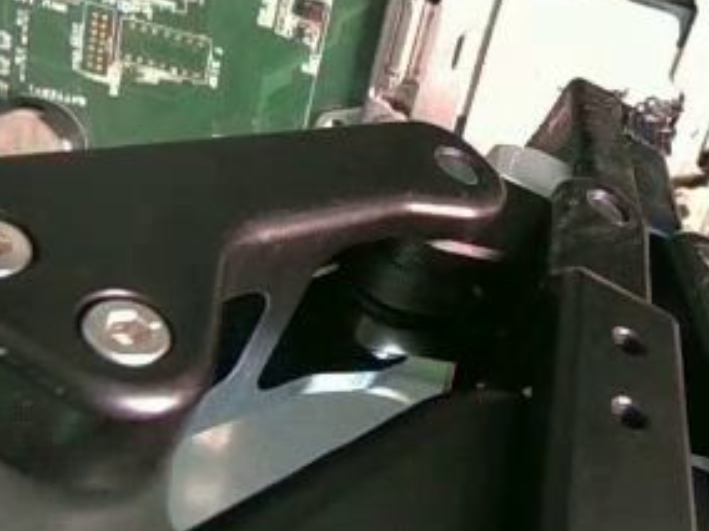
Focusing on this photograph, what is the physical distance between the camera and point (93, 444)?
7.3 cm

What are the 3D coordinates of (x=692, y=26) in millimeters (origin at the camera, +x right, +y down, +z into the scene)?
(71, -51, 198)

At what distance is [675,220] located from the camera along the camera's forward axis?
12.9 centimetres

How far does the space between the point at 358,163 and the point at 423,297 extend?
17 millimetres

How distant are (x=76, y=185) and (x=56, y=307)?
1.5 centimetres

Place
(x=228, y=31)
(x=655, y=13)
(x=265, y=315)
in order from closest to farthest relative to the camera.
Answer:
1. (x=265, y=315)
2. (x=655, y=13)
3. (x=228, y=31)

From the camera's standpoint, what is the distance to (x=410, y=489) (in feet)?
0.256

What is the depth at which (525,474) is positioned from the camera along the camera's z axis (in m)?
0.079

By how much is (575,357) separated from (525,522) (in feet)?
0.062

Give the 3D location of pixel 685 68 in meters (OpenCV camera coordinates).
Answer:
(0.071, -0.042, 0.202)

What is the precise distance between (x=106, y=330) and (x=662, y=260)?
0.231 ft

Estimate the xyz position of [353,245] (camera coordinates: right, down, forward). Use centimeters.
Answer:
(0.0, -0.2, 10.7)

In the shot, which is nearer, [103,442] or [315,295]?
[103,442]

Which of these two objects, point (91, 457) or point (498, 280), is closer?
point (91, 457)

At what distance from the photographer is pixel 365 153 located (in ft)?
0.350

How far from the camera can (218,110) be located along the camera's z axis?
0.763 feet

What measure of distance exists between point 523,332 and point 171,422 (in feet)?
0.136

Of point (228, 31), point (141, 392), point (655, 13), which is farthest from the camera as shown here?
point (228, 31)

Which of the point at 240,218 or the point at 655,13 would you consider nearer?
the point at 240,218

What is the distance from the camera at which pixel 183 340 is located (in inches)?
3.03

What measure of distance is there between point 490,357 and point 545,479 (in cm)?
3.7

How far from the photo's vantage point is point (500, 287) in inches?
4.44

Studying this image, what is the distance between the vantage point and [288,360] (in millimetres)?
106
